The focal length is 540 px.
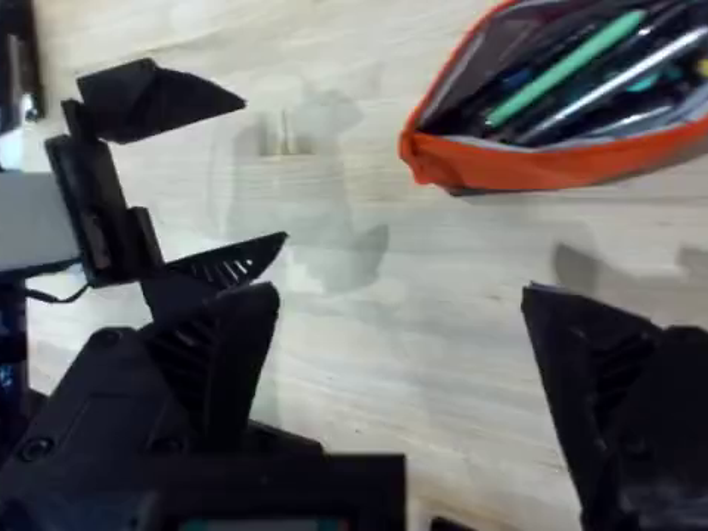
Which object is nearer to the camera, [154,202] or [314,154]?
[314,154]

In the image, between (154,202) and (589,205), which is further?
(154,202)

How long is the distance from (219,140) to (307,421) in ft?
1.054

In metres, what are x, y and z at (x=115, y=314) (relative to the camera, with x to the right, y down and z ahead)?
(-0.326, 0.068, 0.774)

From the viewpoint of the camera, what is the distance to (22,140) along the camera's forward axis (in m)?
0.903

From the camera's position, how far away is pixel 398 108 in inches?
18.35

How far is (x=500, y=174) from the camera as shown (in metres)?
0.352

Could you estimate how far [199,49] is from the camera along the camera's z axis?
0.625 m

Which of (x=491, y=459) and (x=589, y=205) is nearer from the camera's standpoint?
(x=589, y=205)

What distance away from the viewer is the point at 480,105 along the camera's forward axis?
373mm

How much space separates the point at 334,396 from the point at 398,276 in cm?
14.5

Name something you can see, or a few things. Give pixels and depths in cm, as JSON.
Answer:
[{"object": "green pen", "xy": [567, 67], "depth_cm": 32.8}]

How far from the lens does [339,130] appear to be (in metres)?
0.508

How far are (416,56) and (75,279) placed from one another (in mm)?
633

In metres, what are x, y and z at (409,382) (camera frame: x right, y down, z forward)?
(0.050, 0.105, 0.480)

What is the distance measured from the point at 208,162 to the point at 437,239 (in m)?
0.310

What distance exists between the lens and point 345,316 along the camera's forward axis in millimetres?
520

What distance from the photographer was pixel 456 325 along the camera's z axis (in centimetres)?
44.6
